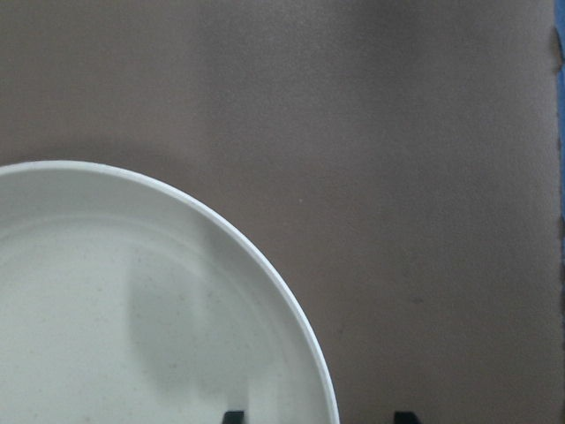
### Is pixel (x=26, y=132) more distant from the camera than 100 mm?
yep

### Is pixel (x=177, y=243) more distant from the camera than 70 mm?
yep

### Is pixel (x=289, y=155) more distant from the camera than 300 mm?
nope

### Is pixel (x=312, y=294) more distant from the camera than 90 mm?
yep

### Is pixel (x=347, y=296) more distant from the camera than 300 mm?
nope

### Is pixel (x=474, y=200) more distant from the camera than 100 mm?
yep

### What's the distance from my viewpoint to pixel (x=211, y=194)? Answer in a sentence.
It's about 171 mm away.

### How far apart, point to point, are pixel (x=177, y=243) and pixel (x=474, y=200)? Tell me briefly.
About 121 mm apart.

